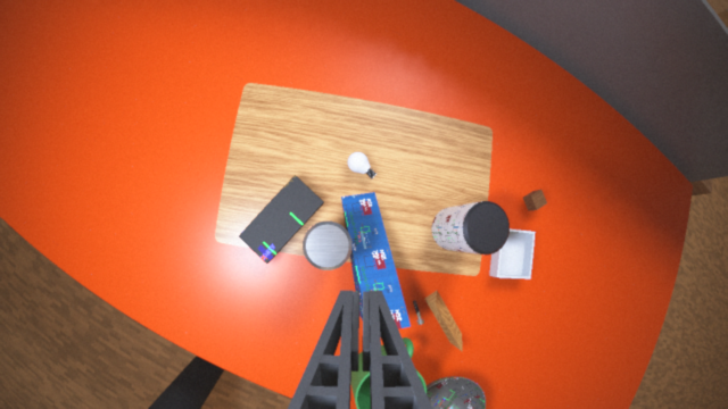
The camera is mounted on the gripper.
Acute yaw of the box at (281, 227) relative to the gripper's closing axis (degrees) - 48 degrees
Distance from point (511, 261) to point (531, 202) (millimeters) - 102 mm
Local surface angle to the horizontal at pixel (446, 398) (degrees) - 0 degrees
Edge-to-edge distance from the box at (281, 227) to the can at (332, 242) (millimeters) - 10 mm
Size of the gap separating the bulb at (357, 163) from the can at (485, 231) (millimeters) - 109 mm
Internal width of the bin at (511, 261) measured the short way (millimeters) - 58 mm
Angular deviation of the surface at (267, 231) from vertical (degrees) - 90 degrees
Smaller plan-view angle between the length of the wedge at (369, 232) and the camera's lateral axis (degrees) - 81 degrees
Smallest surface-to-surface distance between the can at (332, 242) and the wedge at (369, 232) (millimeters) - 7 mm
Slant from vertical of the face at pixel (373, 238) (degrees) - 60 degrees
